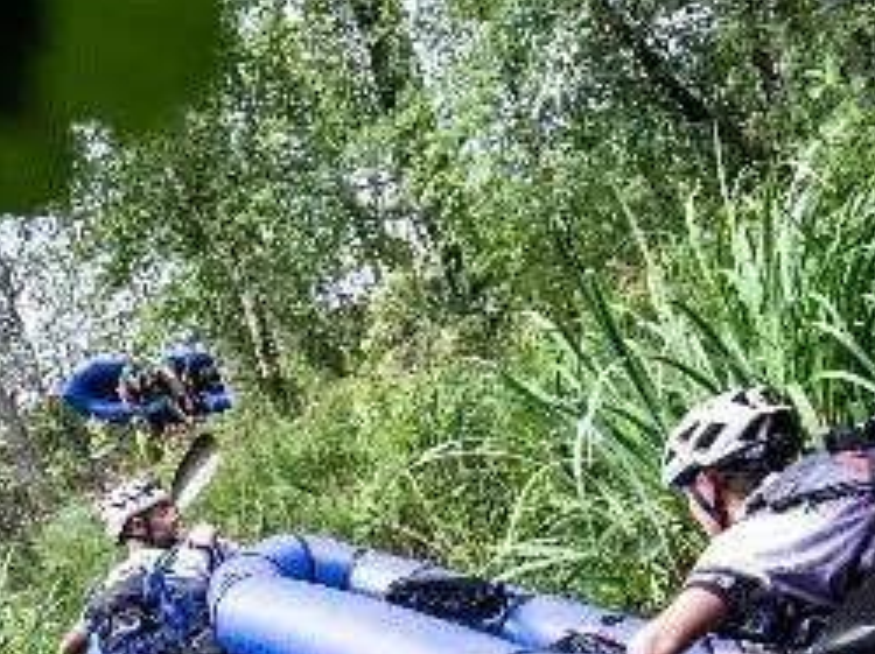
How far from the tall grass clump at (810, 323) is the surface at (813, 512)? Measure in m. Reply in plain English.
The surface at (813, 512) and the tall grass clump at (810, 323) sit about 1.22 m from each other.
Please tell me whether the white and black helmet at (729, 435) or the tall grass clump at (810, 323) is farther from the camera. Reply in plain English.
In terms of distance to the camera, between the white and black helmet at (729, 435) and the tall grass clump at (810, 323) the larger belongs to the tall grass clump.
So how far away from us is the surface at (813, 512) in this picture? Measure in m. Reply in plain English.
Looking through the camera, the surface at (813, 512) is about 2.46 m away.
Is the surface at (866, 561) nearer the camera than the surface at (40, 78), or is it the reverse? Reply in plain English.
Between the surface at (40, 78) and the surface at (866, 561), the nearer to the camera turns out to be the surface at (40, 78).
Quick one: depth of the surface at (113, 68)? Measure in m. Reply in plain English.
In camera coordinates, the surface at (113, 68) has a depth of 0.62 m.
If you stretched a string from the white and black helmet at (729, 435) straight to the surface at (40, 78), how long would it be? Measure in m. Reply in plain English.
Going straight from the white and black helmet at (729, 435) to the surface at (40, 78) covers 2.30 m.
